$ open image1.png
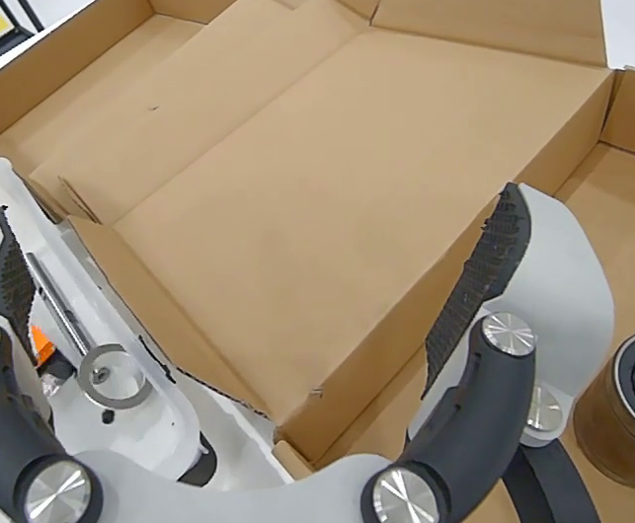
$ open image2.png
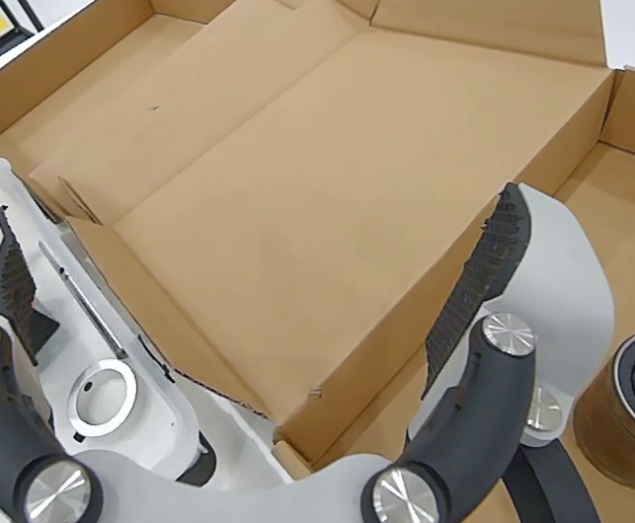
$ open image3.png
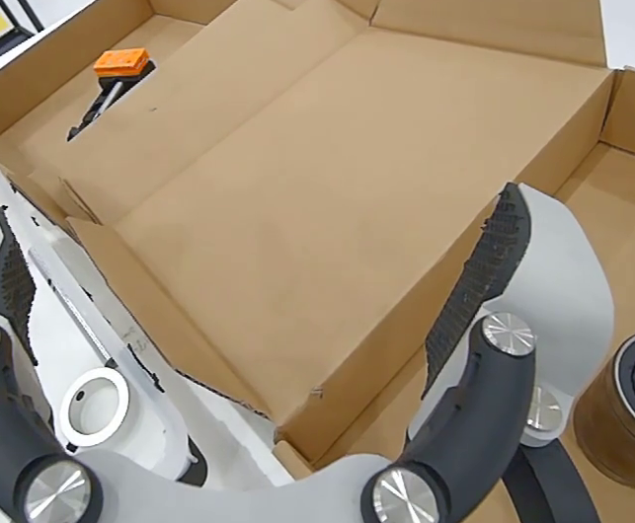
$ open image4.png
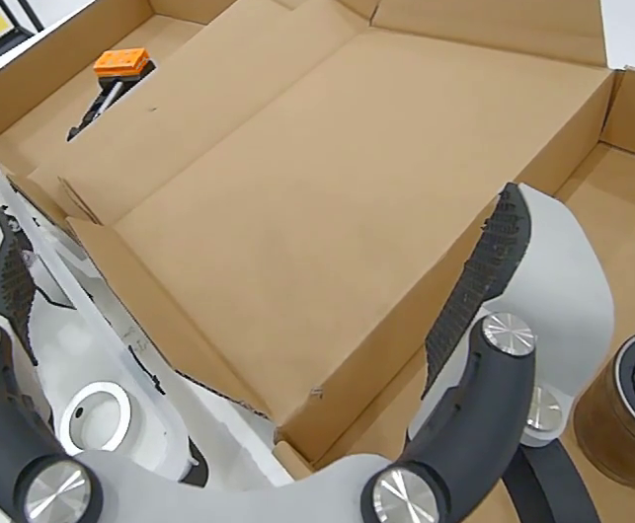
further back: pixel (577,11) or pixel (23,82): Pixel (23,82).
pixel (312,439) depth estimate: 26 centimeters.
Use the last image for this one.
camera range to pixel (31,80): 52 centimeters.
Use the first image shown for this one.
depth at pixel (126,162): 37 centimeters.
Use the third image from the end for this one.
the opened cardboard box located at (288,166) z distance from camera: 34 centimeters.
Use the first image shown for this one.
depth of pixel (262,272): 29 centimeters.
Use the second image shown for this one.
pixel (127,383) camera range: 32 centimeters.
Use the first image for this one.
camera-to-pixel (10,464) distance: 6 centimeters.
